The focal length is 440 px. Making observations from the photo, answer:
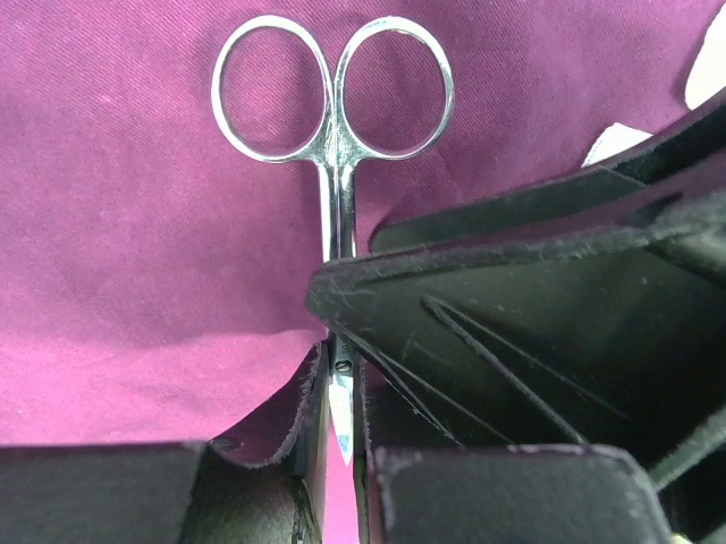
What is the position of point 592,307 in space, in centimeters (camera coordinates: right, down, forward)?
(3.9, 0.6, 7.8)

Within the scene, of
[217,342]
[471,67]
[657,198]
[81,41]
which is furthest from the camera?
[217,342]

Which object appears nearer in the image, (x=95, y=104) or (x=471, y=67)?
(x=95, y=104)

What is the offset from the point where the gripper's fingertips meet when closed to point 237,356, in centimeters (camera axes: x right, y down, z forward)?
(-3.9, 0.4, 0.8)

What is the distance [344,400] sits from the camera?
5.63 inches

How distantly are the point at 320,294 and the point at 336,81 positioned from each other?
55mm

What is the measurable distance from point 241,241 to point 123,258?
3.2 centimetres

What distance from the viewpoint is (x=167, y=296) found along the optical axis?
0.13 meters

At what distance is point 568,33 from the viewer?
0.416 feet

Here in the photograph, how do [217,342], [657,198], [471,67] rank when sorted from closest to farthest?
[657,198] < [471,67] < [217,342]

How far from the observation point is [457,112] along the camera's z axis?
0.13 m

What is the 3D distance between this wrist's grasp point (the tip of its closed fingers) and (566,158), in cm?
10.1

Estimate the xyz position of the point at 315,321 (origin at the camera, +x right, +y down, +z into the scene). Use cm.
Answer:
(-1.9, 1.6, 15.9)

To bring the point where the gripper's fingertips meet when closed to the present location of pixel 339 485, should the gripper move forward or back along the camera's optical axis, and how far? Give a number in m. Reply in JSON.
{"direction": "forward", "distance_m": 0.070}

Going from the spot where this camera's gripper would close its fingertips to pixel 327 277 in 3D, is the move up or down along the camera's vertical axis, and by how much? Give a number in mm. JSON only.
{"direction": "up", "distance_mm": 24}

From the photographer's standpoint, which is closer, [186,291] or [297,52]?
[297,52]

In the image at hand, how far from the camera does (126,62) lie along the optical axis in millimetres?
97

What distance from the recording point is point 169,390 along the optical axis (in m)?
0.15

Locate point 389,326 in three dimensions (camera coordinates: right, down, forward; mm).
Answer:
(5, 12, 103)

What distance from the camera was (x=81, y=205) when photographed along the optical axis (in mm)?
111

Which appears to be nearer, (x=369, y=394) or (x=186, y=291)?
(x=369, y=394)

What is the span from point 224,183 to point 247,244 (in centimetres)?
2.1

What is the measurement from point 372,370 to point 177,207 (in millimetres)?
69

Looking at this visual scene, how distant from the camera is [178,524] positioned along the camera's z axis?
0.04 m

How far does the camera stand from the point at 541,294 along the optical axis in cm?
8.1

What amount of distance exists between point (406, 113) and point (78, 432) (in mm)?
152
